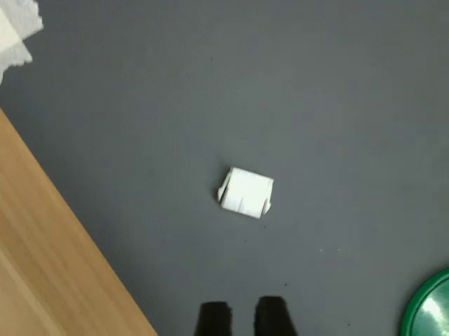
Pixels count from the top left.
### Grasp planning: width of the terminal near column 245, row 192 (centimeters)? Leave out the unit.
3.0

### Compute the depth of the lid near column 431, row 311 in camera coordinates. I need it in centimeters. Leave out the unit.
27.7

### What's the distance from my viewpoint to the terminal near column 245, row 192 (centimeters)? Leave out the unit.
24.6

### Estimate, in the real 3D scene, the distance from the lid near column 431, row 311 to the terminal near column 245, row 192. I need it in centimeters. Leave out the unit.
14.8

